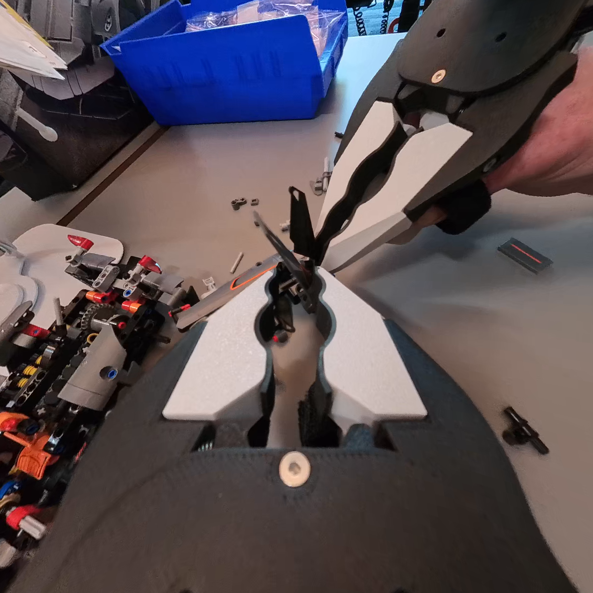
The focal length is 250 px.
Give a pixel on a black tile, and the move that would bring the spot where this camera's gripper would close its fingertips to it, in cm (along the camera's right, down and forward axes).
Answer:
[526, 255], offset (17.6, -1.6, 4.0)

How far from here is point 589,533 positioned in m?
0.12

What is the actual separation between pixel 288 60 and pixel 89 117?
285 mm

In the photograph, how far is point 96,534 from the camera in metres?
0.04

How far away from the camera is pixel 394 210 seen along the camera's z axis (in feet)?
0.41

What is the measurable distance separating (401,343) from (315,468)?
5.0 cm

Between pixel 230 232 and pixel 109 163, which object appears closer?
pixel 230 232

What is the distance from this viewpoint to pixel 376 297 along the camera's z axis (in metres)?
0.20

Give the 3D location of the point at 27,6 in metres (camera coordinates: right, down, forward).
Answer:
(-0.300, -0.323, 0.277)

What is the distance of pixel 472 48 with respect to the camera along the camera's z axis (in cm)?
10.9

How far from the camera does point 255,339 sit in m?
0.09

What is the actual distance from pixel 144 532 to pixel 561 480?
19.1 centimetres

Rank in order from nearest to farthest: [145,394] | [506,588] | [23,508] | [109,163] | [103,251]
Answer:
[506,588] → [145,394] → [23,508] → [103,251] → [109,163]

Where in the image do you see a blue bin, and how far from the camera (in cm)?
(224,70), 31.7 cm

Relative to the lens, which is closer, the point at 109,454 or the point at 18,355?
the point at 109,454

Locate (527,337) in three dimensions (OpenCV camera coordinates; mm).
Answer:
(153, 27, 164)

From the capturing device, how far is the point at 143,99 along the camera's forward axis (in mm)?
376

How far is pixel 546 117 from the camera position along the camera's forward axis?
0.375 ft

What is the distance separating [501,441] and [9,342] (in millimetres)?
323
